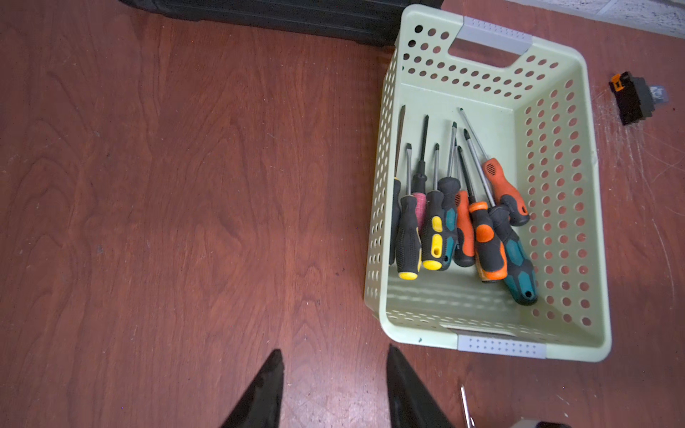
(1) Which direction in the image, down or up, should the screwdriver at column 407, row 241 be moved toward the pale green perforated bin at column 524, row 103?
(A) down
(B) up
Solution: B
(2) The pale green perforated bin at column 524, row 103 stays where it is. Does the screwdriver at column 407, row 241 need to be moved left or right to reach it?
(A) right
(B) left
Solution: A
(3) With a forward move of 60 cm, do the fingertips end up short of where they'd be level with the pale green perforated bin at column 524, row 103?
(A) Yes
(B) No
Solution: B
